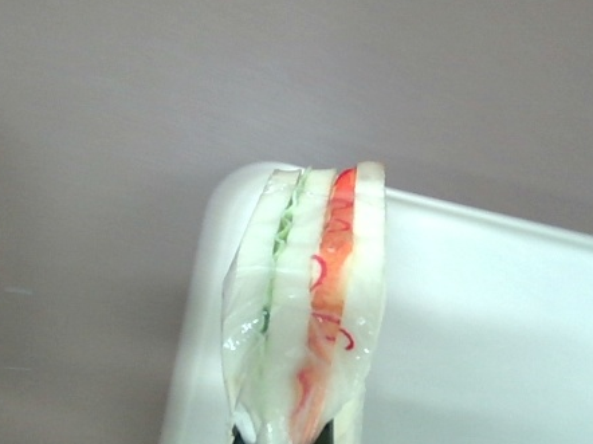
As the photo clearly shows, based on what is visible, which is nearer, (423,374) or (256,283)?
(256,283)

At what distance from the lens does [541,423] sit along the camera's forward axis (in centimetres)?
27.2

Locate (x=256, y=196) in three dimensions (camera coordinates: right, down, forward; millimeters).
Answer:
(-20, -13, 279)

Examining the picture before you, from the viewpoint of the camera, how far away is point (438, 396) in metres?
0.275

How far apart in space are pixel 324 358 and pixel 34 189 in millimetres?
216

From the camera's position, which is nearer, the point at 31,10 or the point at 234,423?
the point at 234,423

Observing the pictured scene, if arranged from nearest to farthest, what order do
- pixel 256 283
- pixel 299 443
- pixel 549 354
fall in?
pixel 299 443, pixel 256 283, pixel 549 354

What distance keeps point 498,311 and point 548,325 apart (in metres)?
0.029

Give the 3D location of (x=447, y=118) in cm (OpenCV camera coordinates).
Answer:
(8.1, -5.5, 27.8)

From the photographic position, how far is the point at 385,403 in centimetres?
27.6

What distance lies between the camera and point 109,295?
28.3cm

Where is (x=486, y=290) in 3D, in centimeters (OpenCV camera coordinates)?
(10.3, 3.7, 27.5)

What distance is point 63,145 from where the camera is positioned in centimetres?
28.4

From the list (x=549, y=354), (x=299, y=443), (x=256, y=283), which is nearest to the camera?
(x=299, y=443)

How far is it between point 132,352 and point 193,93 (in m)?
0.142

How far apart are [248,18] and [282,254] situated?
0.172m

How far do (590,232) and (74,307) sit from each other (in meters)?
0.283

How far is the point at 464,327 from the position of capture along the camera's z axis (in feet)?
0.902

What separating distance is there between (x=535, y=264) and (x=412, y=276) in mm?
68

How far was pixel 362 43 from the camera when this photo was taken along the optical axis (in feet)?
0.919

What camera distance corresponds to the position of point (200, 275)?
28.2 centimetres

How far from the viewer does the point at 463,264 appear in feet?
0.905

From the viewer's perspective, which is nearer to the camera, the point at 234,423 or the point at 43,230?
the point at 234,423
